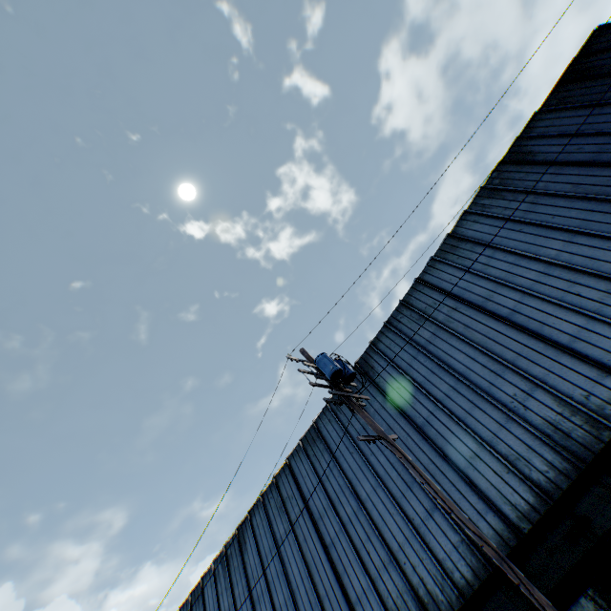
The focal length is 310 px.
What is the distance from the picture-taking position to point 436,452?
12.4 metres

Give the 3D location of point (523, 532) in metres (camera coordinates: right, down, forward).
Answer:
(6.84, 7.11, 9.58)

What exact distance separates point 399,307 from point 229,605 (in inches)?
754

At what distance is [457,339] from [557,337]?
349 cm

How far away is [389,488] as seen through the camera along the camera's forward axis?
13.2m

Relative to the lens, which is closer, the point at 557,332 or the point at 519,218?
the point at 557,332

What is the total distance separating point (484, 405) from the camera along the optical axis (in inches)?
464

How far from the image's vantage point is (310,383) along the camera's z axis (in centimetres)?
887

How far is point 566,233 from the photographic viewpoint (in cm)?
1210

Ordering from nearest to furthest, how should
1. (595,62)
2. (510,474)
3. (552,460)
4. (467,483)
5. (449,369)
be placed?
(552,460)
(510,474)
(467,483)
(449,369)
(595,62)

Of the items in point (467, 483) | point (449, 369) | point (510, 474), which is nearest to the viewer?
point (510, 474)

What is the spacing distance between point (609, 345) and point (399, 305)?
27.8 feet

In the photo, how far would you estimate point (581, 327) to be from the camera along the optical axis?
10555 mm

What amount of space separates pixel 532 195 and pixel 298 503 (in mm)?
19083

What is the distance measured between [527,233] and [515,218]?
39.9 inches

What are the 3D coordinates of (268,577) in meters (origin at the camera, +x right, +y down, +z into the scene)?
(-1.92, 14.18, 15.95)

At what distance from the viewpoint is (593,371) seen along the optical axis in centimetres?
989

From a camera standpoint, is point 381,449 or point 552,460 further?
point 381,449

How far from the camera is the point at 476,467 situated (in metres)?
11.2

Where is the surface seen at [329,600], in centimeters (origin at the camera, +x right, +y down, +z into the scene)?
(105, 1271, 1314)

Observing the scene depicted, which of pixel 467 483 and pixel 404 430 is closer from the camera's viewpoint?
pixel 467 483

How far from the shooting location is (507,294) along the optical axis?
12828 mm

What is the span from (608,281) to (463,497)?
9154 mm
